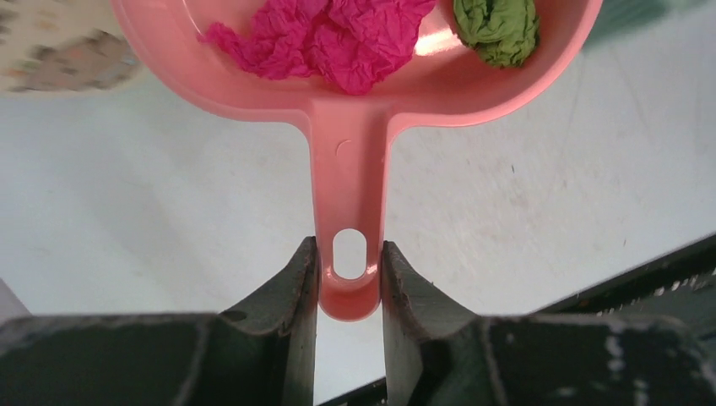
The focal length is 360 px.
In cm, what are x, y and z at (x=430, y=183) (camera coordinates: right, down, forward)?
(6.4, -1.9, 33.1)

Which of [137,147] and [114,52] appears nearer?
[114,52]

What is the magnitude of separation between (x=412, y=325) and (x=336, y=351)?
0.356m

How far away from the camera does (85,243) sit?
1.339 ft

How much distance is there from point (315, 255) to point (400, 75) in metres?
0.070

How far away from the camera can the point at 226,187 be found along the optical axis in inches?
14.28

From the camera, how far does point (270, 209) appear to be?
1.186 feet

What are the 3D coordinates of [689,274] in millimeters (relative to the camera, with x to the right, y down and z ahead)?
(290, 61, 316)

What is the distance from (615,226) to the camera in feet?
1.036

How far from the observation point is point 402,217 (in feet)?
1.126

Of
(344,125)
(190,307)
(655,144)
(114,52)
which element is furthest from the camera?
(190,307)

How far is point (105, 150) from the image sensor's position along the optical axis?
373mm

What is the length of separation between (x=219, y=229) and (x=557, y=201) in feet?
1.071

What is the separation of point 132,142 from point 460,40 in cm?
35.9

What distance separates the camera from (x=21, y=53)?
0.689ft

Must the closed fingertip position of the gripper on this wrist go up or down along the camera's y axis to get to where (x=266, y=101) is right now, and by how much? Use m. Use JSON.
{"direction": "up", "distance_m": 0.052}

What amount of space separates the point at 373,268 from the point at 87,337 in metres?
0.109

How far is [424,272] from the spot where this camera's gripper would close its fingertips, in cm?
22.1

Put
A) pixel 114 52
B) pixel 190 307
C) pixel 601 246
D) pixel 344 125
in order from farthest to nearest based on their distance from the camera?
pixel 190 307 > pixel 601 246 > pixel 114 52 > pixel 344 125

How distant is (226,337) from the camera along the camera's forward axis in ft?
0.137

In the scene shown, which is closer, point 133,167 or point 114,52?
point 114,52

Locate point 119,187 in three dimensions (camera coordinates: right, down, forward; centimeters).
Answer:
(-25.5, -1.8, 38.2)

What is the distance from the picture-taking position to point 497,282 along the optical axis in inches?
13.60

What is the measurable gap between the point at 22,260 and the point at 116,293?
12.4cm

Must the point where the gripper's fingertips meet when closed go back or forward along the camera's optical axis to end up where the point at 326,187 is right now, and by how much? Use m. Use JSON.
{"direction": "back", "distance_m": 0.025}

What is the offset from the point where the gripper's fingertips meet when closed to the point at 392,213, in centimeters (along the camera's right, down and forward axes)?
(3.2, -0.9, 19.4)

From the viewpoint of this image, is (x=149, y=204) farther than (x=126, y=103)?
Yes
